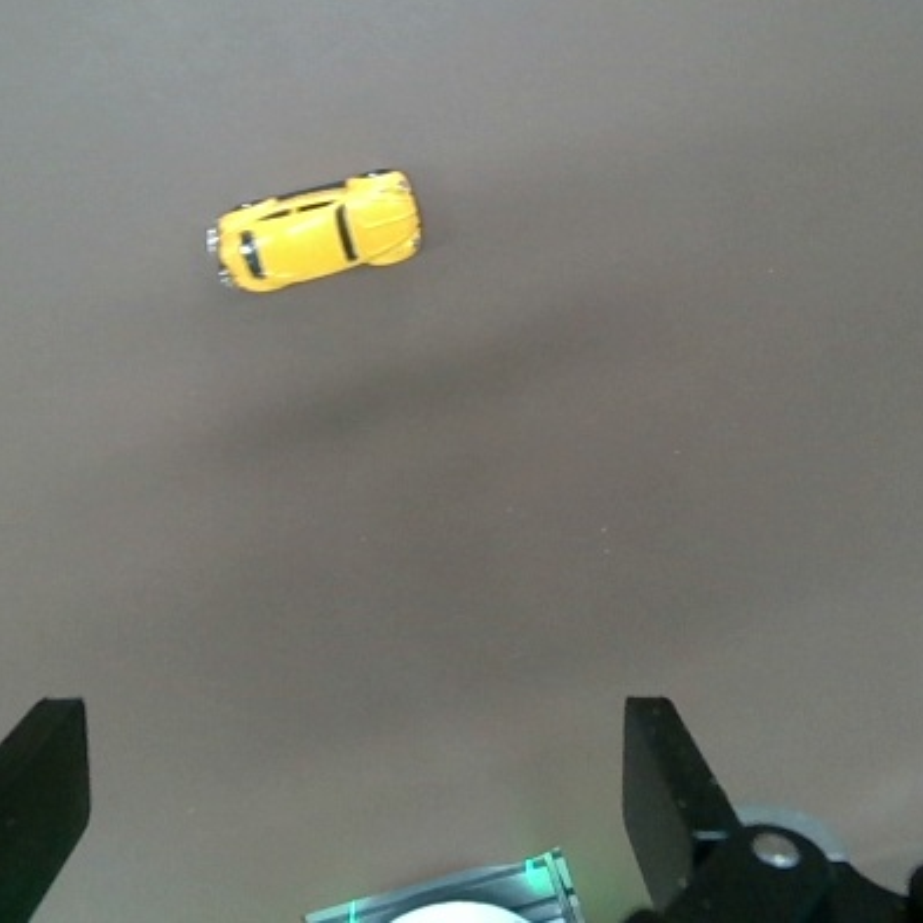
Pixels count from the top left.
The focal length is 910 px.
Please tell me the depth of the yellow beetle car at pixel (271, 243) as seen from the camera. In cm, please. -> 46.3 centimetres
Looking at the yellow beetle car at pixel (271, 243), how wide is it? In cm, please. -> 4.5 centimetres
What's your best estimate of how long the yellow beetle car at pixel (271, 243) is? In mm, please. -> 111 millimetres
